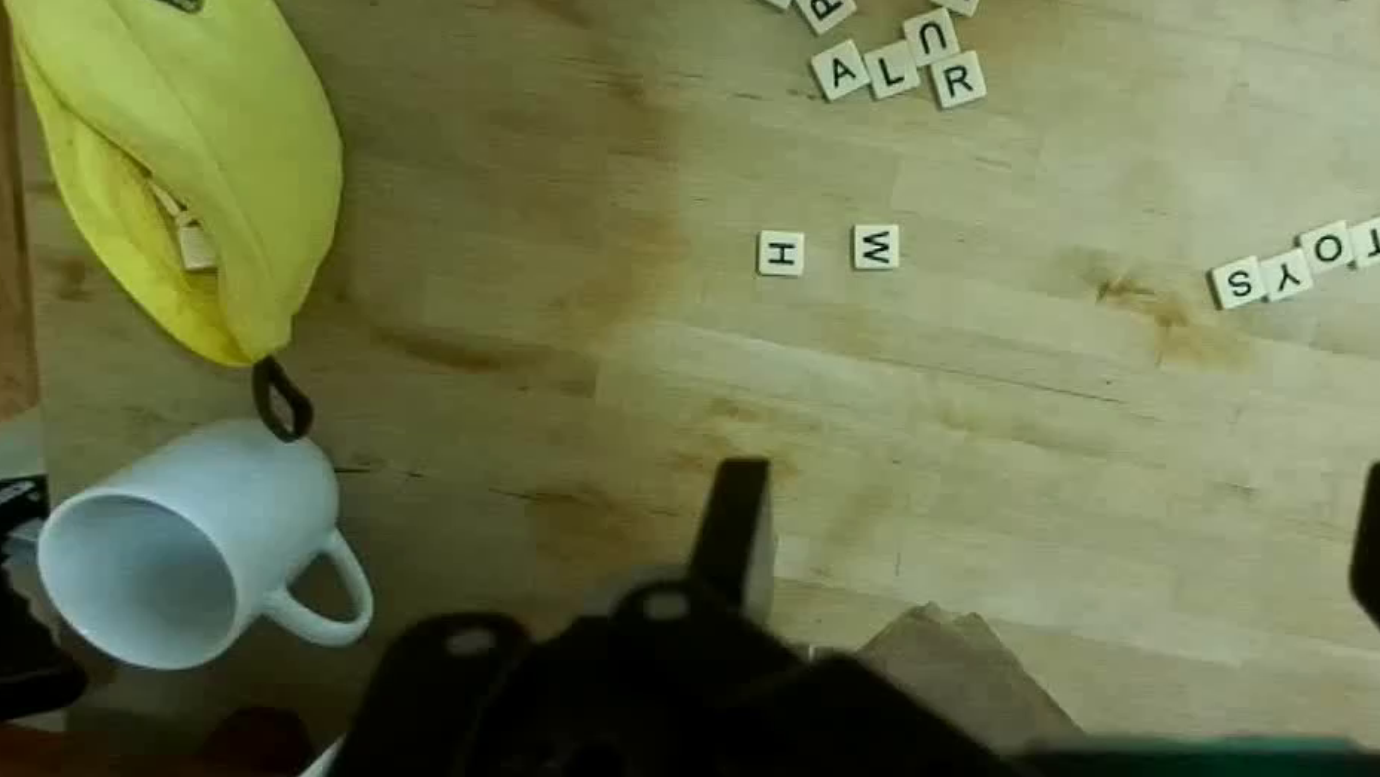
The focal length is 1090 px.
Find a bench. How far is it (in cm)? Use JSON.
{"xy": [1083, 415], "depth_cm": 49.0}
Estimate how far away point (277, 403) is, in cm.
52.2
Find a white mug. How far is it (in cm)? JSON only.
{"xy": [259, 492], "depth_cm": 46.8}
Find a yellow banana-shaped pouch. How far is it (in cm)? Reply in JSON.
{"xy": [192, 119], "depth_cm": 38.2}
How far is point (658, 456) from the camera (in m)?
0.510
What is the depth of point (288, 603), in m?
0.499
